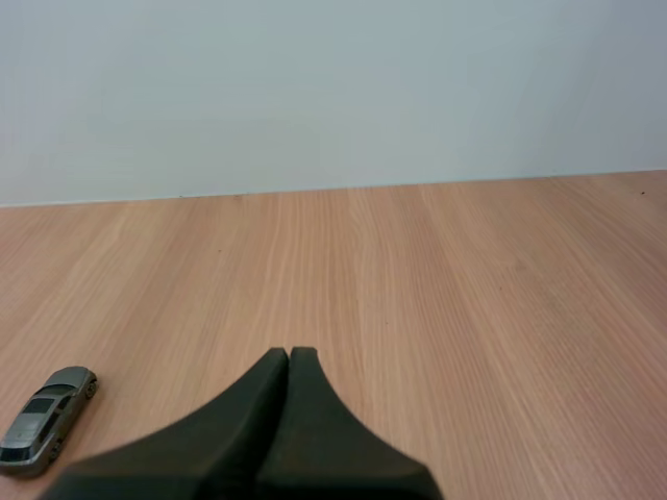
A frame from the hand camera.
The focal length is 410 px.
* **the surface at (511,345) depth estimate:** 28.2 centimetres
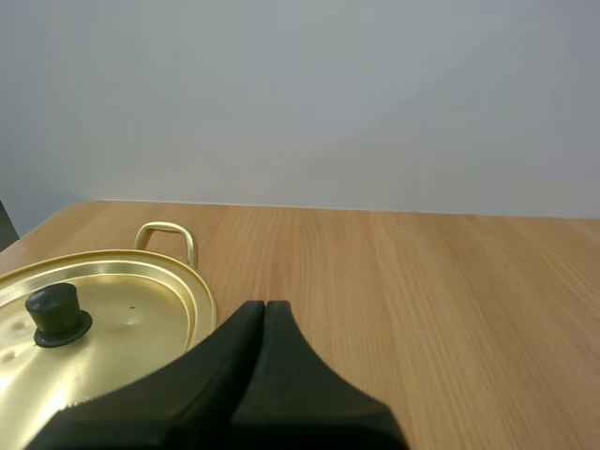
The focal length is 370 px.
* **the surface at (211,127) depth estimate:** 45.5 centimetres
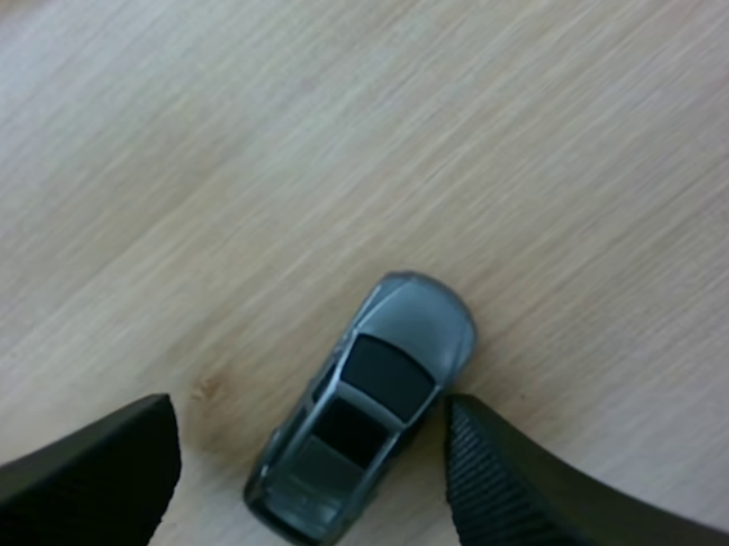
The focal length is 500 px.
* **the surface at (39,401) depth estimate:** 11.5 centimetres
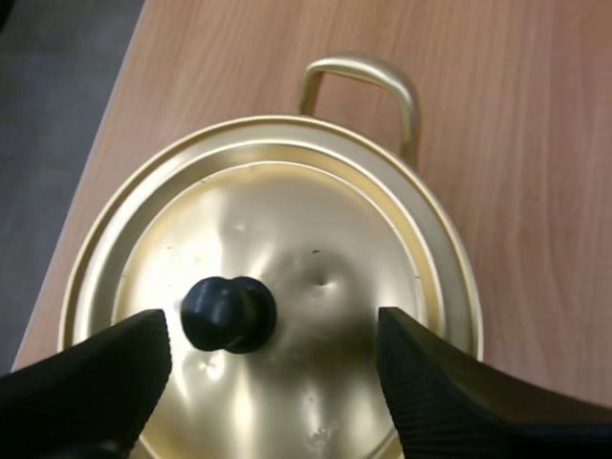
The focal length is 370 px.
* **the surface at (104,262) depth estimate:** 15.9 centimetres
